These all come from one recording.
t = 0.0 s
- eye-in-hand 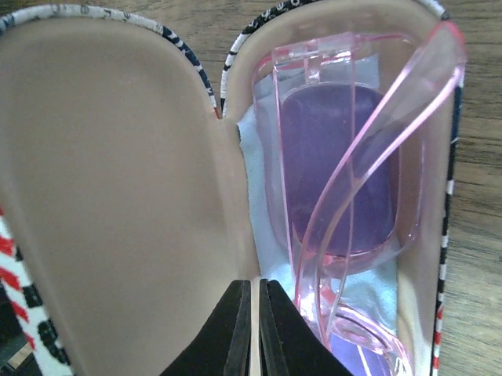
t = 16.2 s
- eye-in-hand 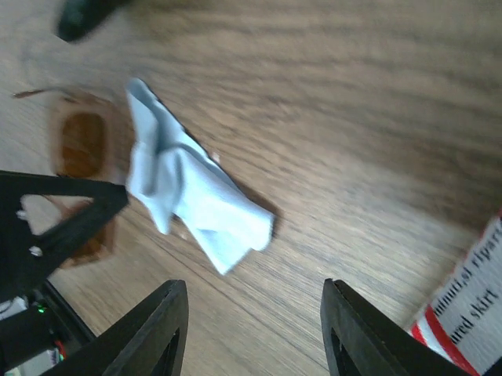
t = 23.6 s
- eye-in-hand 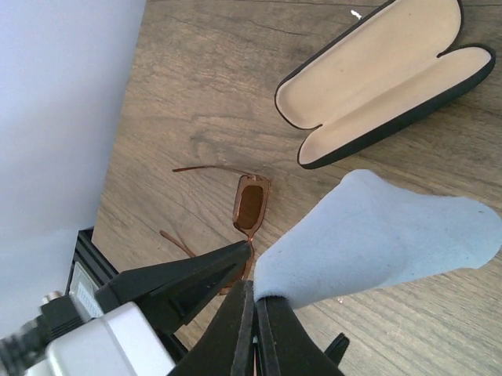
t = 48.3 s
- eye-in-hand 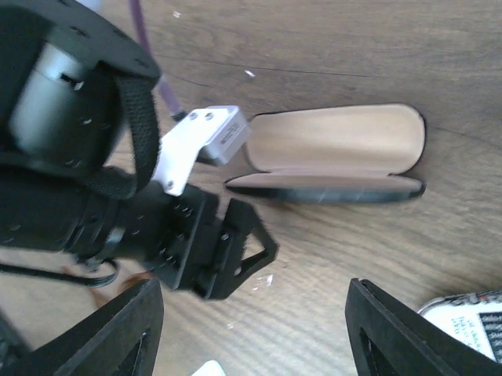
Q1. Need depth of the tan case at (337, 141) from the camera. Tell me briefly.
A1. The tan case at (337, 141) sits about 29.4 cm away.

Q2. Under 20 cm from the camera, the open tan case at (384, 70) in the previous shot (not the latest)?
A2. No

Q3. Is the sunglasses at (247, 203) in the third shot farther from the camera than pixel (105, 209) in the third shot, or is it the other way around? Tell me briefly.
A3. Pixel (105, 209) in the third shot.

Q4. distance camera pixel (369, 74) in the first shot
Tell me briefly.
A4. Approximately 8.6 cm.

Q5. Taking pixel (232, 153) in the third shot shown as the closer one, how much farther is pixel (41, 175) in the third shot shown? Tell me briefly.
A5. Something like 16.9 cm.

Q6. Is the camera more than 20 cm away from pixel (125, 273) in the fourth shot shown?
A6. Yes

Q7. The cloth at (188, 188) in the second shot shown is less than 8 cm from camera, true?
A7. No

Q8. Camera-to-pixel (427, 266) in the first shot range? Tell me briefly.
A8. The camera is 9.3 cm from pixel (427, 266) in the first shot.

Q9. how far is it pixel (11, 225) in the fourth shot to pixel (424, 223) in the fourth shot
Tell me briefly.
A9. ~27.3 cm

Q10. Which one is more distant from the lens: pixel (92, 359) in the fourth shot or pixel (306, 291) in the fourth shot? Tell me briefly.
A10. That would be pixel (306, 291) in the fourth shot.

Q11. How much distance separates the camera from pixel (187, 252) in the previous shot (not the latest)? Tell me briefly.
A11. Looks like 43.4 cm.

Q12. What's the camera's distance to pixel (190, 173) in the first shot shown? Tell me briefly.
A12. Somewhere near 9.8 cm.

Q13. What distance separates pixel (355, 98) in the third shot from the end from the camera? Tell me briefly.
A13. I'd estimate 12.3 cm.

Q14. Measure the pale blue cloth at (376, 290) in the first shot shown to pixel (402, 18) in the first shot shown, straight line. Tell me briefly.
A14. I get 8.0 cm.

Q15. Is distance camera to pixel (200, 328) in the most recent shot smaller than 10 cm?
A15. No

